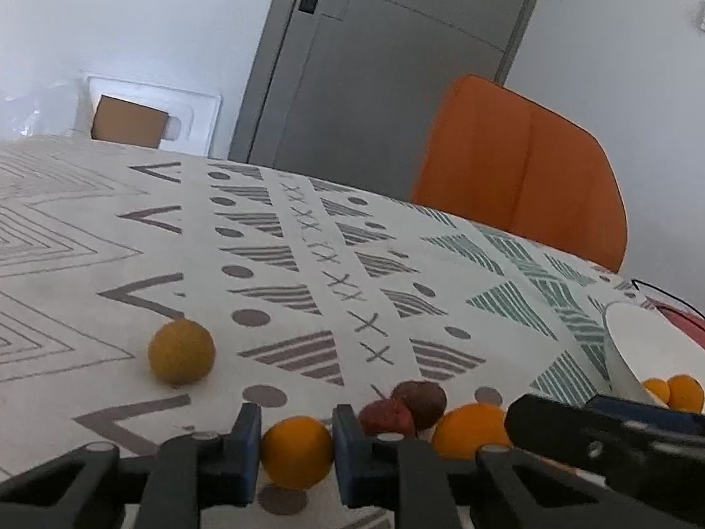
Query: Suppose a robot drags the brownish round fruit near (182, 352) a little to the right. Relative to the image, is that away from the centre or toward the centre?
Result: Toward the centre.
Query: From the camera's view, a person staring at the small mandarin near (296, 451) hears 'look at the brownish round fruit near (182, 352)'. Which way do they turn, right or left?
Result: Left.
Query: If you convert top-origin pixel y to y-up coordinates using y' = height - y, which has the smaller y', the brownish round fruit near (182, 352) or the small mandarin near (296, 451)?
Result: The small mandarin.
